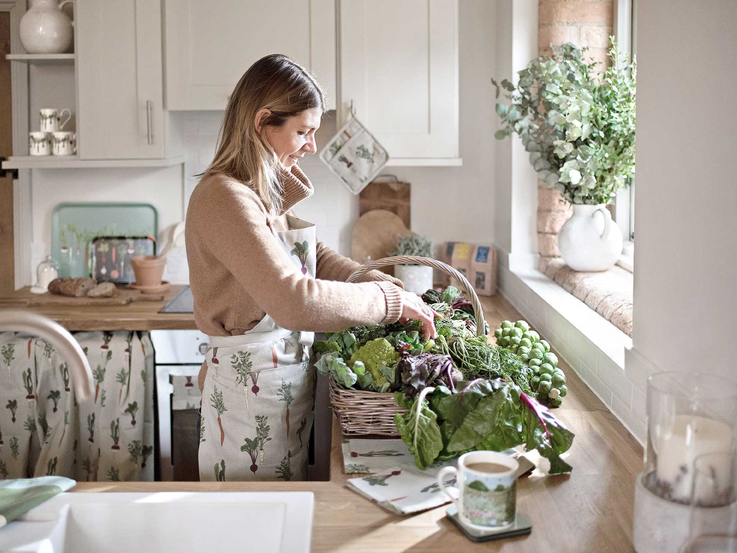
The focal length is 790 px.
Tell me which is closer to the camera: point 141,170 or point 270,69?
point 270,69

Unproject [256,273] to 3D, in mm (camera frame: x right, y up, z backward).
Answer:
(-213, 5, -1506)

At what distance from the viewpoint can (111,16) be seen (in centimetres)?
299

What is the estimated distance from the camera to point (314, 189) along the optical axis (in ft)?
11.6

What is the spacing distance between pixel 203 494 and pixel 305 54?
2031 millimetres

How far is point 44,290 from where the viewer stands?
318 cm

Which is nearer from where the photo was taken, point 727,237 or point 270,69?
point 727,237

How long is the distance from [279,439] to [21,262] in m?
2.15

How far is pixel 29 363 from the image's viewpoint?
2.74m

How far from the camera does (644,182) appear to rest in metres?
1.58

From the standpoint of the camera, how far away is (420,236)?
3.45 meters

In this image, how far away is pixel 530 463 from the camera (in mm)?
1469

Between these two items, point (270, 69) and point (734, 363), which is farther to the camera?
point (270, 69)

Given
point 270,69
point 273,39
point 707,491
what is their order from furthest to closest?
point 273,39 → point 270,69 → point 707,491

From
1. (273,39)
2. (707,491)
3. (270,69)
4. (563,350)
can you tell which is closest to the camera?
(707,491)

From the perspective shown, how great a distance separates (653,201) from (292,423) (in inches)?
36.3

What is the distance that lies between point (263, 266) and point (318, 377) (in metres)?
1.25

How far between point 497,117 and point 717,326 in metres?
2.28

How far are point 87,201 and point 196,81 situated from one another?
0.83 meters

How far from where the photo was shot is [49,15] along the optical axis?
3.02 metres

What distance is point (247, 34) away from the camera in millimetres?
3003

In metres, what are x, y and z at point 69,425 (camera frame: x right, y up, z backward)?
(-1.03, -0.52, -2.73)

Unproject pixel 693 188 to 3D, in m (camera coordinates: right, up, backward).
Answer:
(0.55, 0.15, -1.35)
